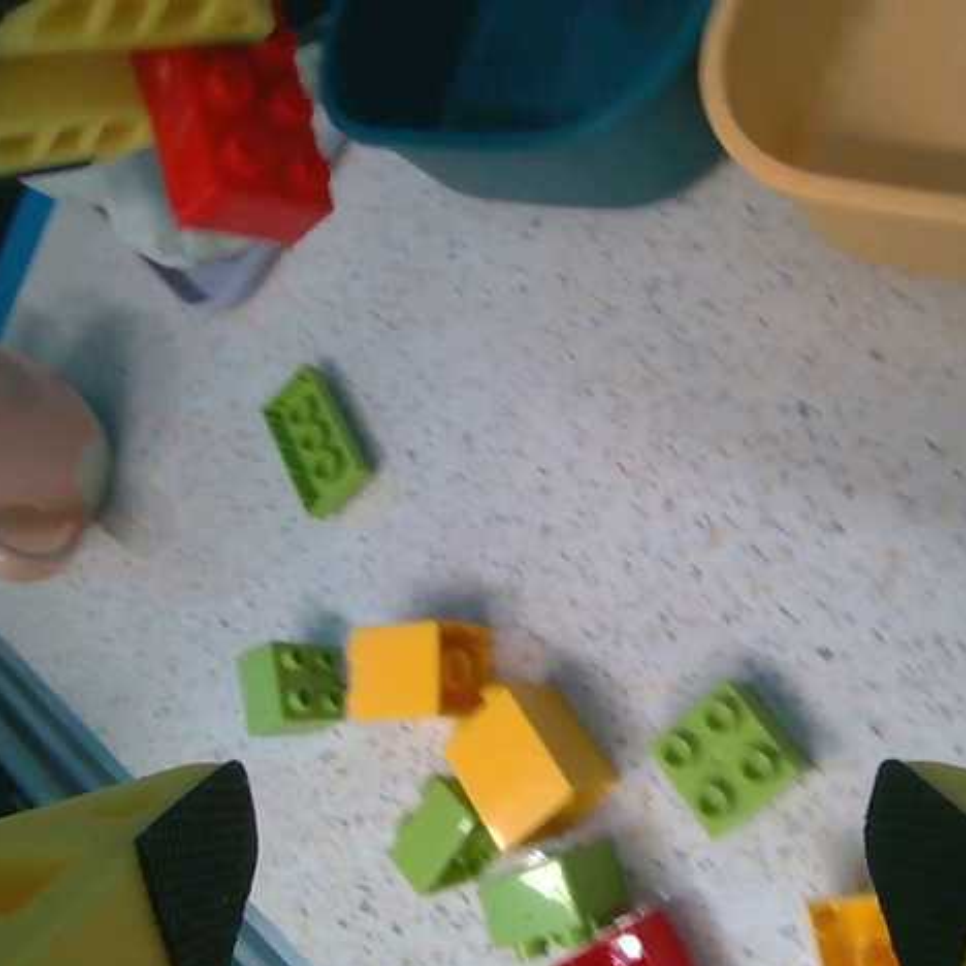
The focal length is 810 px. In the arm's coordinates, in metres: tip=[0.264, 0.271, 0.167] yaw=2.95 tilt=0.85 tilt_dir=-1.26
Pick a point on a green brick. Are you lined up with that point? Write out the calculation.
Green brick: pixel (725, 754)
Where the gripper would land if it went straight down: (831, 753)
Error right in the picture ~ -0.025 m
Error up in the picture ~ -0.001 m
Picture right, in the arm's axes = (cos(yaw), sin(yaw)) = (cos(2.95), sin(2.95)) = (-0.982, 0.190)
Picture up, in the arm's axes = (-sin(yaw), cos(yaw)) = (-0.190, -0.982)
Move = error right * picture right + error up * picture up = -0.025 * (-0.982, 0.190) + (-0.001) * (-0.190, -0.982) = (0.025, -0.004) m
Goal = tip + move = (0.264, 0.271) + (0.025, -0.004) = (0.289, 0.267) m
Length of the move = sqrt(0.025**2 + (-0.004)**2) = 0.025 m
Lined up (within 0.02 m)? 0.025 >= 0.02, so no
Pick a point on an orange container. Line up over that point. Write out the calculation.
Orange container: pixel (872, 108)
Where the gripper would land if it went straight down: (831, 753)
Error right in the picture ~ 0.032 m
Error up in the picture ~ 0.196 m
Picture right, in the arm's axes = (cos(yaw), sin(yaw)) = (cos(2.95), sin(2.95)) = (-0.982, 0.190)
Picture up, in the arm's axes = (-sin(yaw), cos(yaw)) = (-0.190, -0.982)
Move = error right * picture right + error up * picture up = 0.032 * (-0.982, 0.190) + 0.196 * (-0.190, -0.982) = (-0.069, -0.186) m
Goal = tip + move = (0.264, 0.271) + (-0.069, -0.186) = (0.195, 0.085) m
Length of the move = sqrt((-0.069)**2 + (-0.186)**2) = 0.198 m
Lined up before the move (within 0.02 m)? 0.198 >= 0.02, so no
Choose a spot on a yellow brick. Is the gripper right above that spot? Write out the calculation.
Yellow brick: pixel (533, 773)
Where the gripper would land if it went straight down: (831, 753)
Error right in the picture ~ -0.079 m
Error up in the picture ~ -0.006 m
Picture right, in the arm's axes = (cos(yaw), sin(yaw)) = (cos(2.95), sin(2.95)) = (-0.982, 0.190)
Picture up, in the arm's axes = (-sin(yaw), cos(yaw)) = (-0.190, -0.982)
Move = error right * picture right + error up * picture up = -0.079 * (-0.982, 0.190) + (-0.006) * (-0.190, -0.982) = (0.079, -0.009) m
Goal = tip + move = (0.264, 0.271) + (0.079, -0.009) = (0.343, 0.262) m
Length of the move = sqrt(0.079**2 + (-0.009)**2) = 0.080 m
Lined up (within 0.02 m)? 0.080 >= 0.02, so no
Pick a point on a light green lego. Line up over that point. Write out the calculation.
Light green lego: pixel (290, 680)
Where the gripper would land if it went straight down: (831, 753)
Error right in the picture ~ -0.188 m
Error up in the picture ~ 0.025 m
Picture right, in the arm's axes = (cos(yaw), sin(yaw)) = (cos(2.95), sin(2.95)) = (-0.982, 0.190)
Picture up, in the arm's axes = (-sin(yaw), cos(yaw)) = (-0.190, -0.982)
Move = error right * picture right + error up * picture up = -0.188 * (-0.982, 0.190) + 0.025 * (-0.190, -0.982) = (0.180, -0.060) m
Goal = tip + move = (0.264, 0.271) + (0.180, -0.060) = (0.444, 0.211) m
Length of the move = sqrt(0.180**2 + (-0.060)**2) = 0.190 m
Lined up before the move (within 0.02 m)? 0.190 >= 0.02, so no
